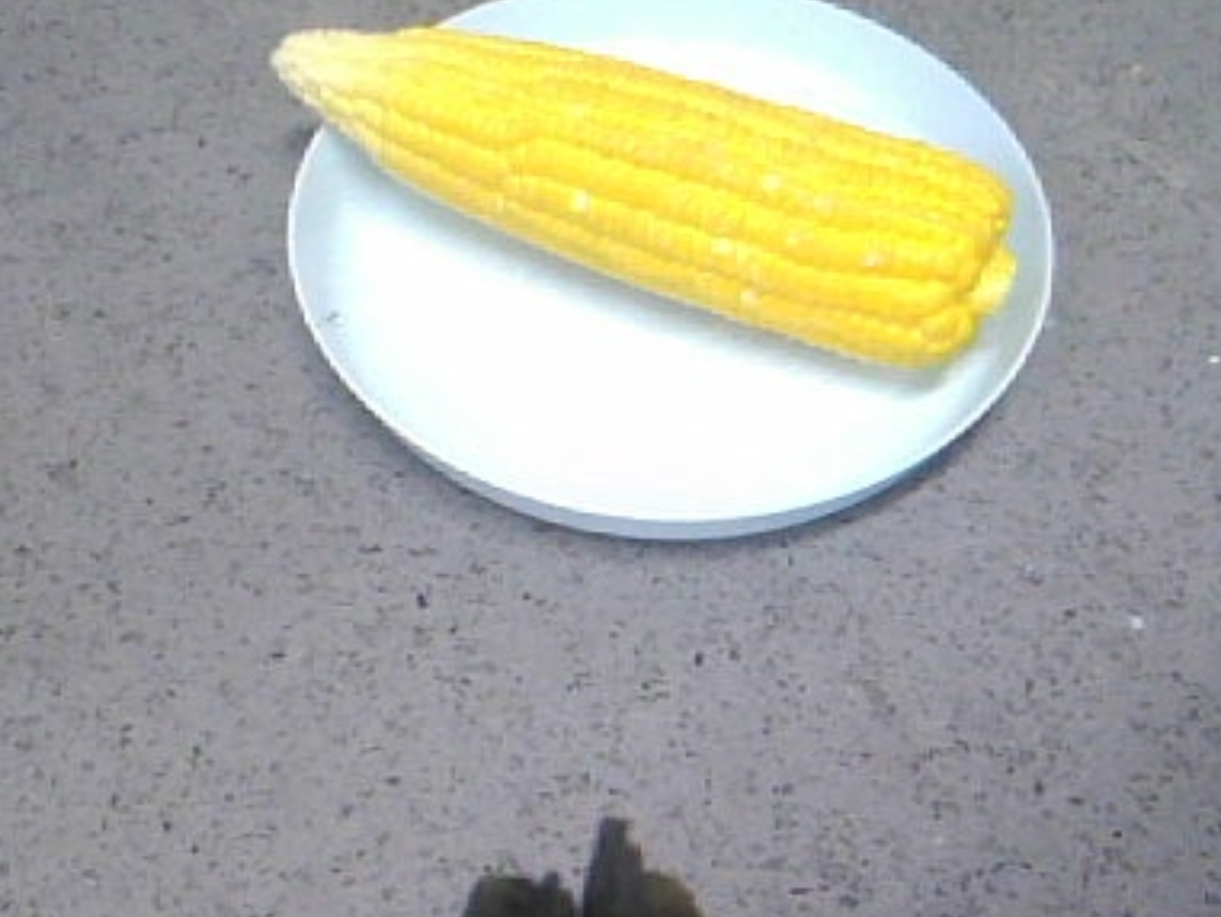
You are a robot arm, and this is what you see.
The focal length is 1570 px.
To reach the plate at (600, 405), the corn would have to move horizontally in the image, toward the left.
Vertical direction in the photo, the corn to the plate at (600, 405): down.
